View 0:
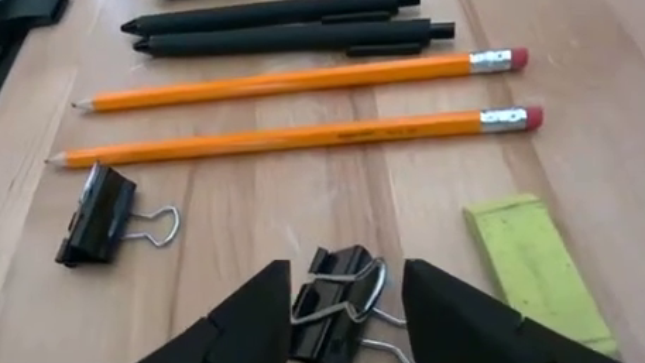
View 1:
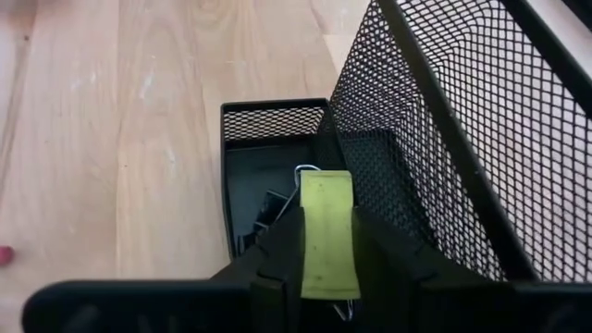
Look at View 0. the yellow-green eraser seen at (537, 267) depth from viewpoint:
12.4 cm.
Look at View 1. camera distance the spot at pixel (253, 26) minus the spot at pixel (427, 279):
16.2 cm.
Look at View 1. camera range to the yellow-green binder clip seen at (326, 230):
10.3 cm.
